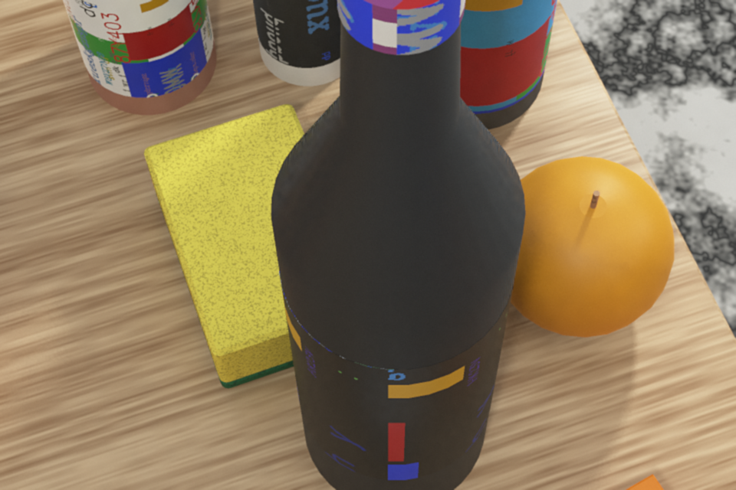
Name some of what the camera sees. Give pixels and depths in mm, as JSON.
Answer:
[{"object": "bottle", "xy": [397, 256], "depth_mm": 377}]

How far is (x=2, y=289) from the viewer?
0.606 m

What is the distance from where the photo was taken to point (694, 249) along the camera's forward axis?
137.6cm

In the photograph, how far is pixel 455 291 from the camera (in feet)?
1.279

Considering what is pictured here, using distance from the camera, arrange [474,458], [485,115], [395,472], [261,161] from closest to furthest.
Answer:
1. [395,472]
2. [474,458]
3. [261,161]
4. [485,115]

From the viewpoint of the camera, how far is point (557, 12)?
2.204 feet

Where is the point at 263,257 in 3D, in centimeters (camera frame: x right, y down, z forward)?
(-4.3, 0.5, 56.9)

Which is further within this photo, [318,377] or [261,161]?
[261,161]

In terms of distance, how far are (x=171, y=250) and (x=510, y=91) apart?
16.8 centimetres

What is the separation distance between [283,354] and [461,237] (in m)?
0.207

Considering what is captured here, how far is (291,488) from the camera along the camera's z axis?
562 mm

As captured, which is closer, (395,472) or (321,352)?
(321,352)

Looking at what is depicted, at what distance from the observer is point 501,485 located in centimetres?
56.2

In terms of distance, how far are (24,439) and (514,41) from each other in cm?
26.5

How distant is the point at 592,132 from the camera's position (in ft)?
2.099

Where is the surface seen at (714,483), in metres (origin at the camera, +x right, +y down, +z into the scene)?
(0.142, 0.097, 0.561)

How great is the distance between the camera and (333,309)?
0.398 meters

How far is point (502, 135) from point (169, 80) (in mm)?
155
